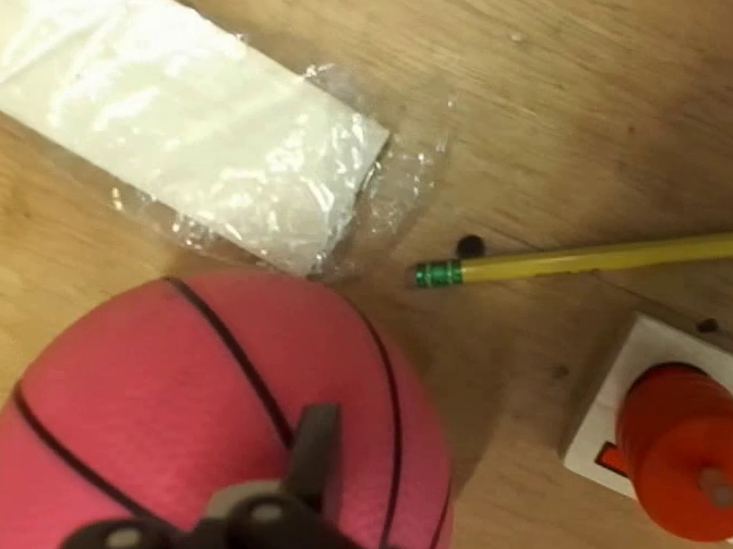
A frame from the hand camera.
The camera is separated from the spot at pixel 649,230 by 0.243 m.
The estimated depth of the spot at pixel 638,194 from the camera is 0.242 m.
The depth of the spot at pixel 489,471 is 0.262 m.
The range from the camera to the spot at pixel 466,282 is 0.248 m.
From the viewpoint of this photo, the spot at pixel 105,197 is 0.265 m away.
